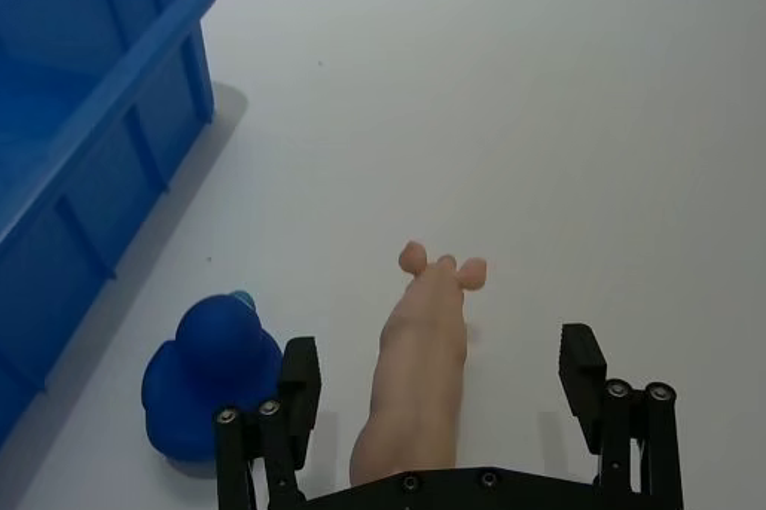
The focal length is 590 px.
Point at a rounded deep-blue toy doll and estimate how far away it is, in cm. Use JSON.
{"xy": [213, 388], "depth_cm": 18.3}
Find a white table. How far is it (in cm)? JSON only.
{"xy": [723, 139], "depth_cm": 33.8}
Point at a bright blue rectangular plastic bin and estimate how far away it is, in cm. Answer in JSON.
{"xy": [89, 191], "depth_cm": 20.5}
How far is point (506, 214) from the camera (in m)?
0.28
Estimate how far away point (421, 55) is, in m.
0.35
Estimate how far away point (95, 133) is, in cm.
19.3
